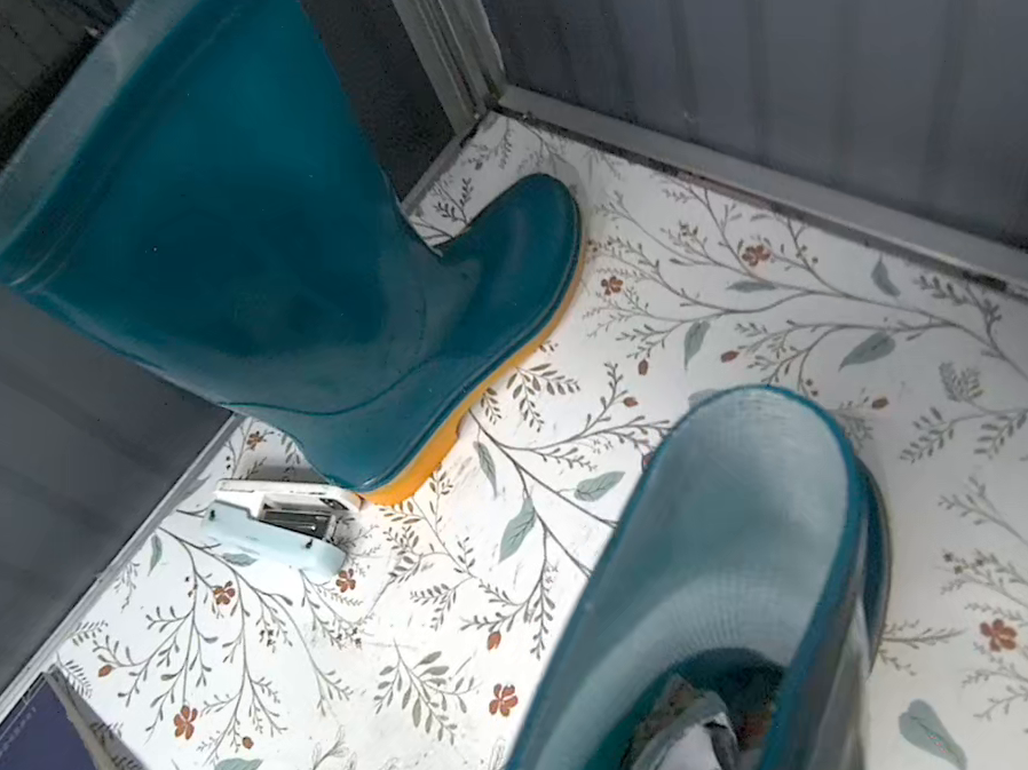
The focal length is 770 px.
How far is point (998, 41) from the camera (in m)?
0.37
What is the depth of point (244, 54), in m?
0.31
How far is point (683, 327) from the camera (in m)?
0.48
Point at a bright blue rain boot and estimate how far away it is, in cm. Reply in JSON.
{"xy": [190, 214], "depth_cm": 31.1}
